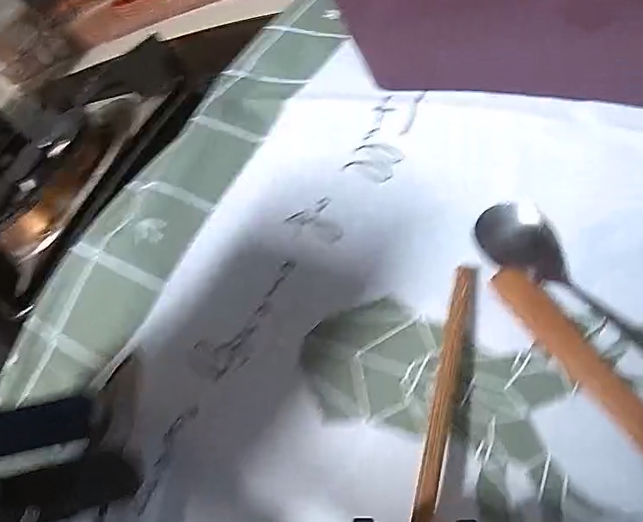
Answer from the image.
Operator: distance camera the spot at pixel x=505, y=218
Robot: 7.3 inches.
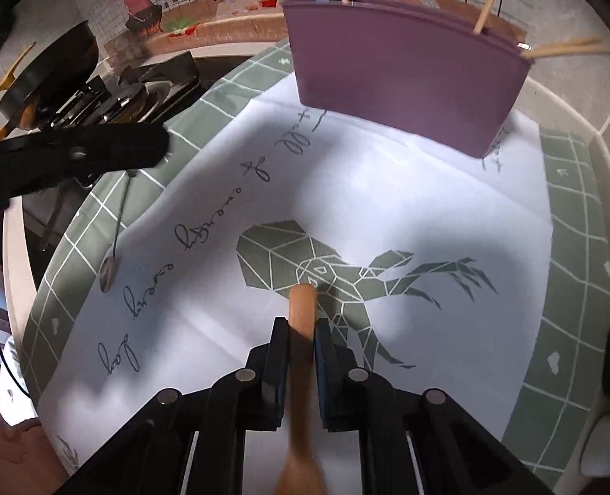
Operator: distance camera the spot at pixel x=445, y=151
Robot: 6.9 inches.
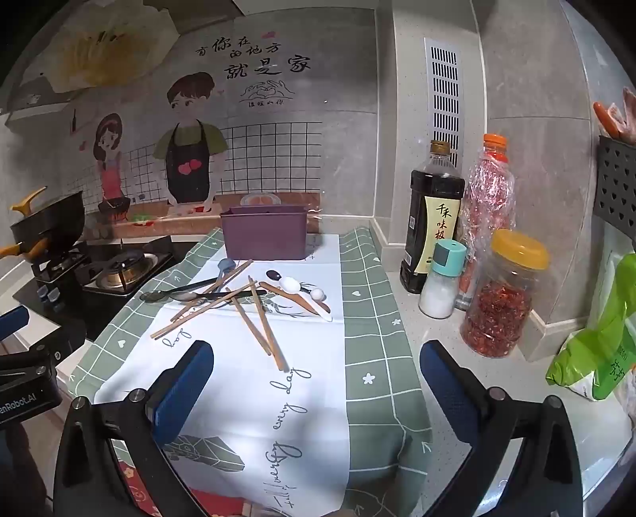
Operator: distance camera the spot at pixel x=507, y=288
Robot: 9.2 inches.
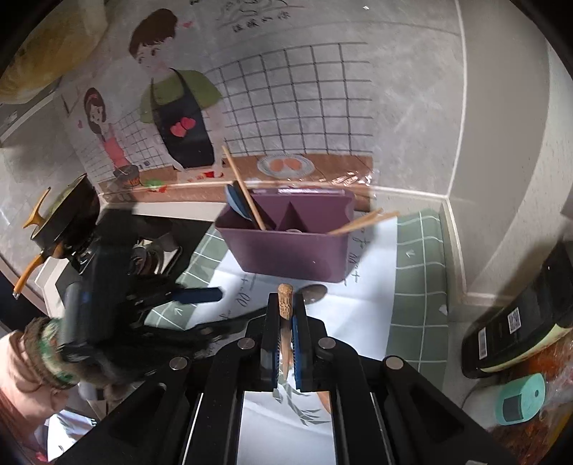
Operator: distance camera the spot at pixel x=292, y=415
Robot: 8.1 inches.
